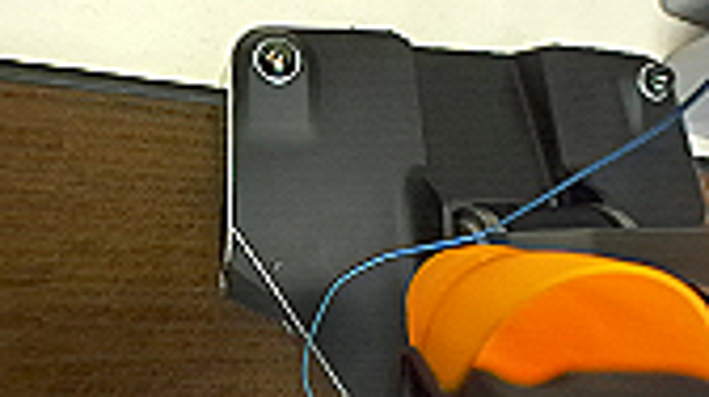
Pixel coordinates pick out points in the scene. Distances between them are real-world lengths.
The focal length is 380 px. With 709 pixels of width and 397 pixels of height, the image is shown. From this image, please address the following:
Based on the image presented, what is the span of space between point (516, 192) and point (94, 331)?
0.666 metres

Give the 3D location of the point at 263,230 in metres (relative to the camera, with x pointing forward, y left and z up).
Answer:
(0.402, 0.095, -0.033)

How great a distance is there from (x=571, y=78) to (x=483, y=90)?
0.405 ft

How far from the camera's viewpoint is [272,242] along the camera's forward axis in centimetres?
40.0

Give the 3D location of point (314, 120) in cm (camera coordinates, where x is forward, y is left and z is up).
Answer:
(44.5, 4.6, 9.1)

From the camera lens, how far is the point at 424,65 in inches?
21.14

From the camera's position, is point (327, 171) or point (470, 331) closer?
point (470, 331)

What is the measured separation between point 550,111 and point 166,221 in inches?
24.06

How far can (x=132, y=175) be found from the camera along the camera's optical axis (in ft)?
1.955

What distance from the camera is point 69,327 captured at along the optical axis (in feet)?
1.933

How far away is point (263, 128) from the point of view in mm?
432

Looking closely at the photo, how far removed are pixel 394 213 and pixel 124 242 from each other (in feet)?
1.473

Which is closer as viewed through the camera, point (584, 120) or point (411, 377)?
point (411, 377)

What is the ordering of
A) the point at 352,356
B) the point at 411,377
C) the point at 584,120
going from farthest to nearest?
the point at 584,120, the point at 352,356, the point at 411,377

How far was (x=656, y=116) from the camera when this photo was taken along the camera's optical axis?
55.5cm

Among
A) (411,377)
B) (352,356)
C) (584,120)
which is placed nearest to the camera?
(411,377)

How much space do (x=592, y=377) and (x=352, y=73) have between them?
1.358 feet

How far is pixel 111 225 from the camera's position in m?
0.591

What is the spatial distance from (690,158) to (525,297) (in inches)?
23.38

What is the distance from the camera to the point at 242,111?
43.3 centimetres

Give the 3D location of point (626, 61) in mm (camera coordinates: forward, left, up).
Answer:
(562, -400, 202)

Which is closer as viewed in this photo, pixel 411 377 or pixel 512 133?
pixel 411 377

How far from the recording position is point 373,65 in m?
0.477
